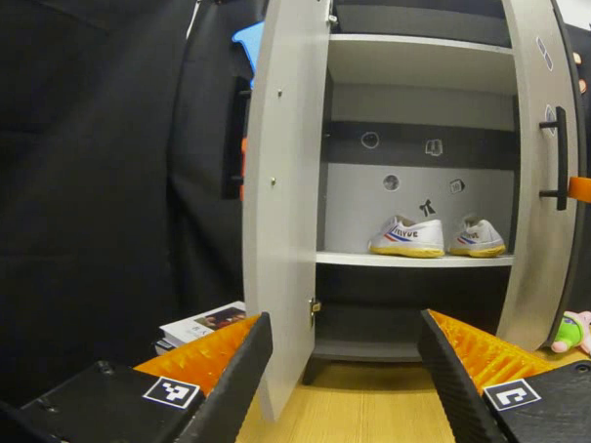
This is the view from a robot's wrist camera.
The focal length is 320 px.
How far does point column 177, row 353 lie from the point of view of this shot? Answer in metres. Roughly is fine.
0.11 meters
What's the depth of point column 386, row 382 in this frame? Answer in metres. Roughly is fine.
0.54 meters
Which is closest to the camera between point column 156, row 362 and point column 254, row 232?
point column 156, row 362
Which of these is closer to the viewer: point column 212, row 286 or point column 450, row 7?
point column 450, row 7
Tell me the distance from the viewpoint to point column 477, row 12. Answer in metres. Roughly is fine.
0.45 meters
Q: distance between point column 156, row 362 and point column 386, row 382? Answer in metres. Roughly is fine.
0.58 meters
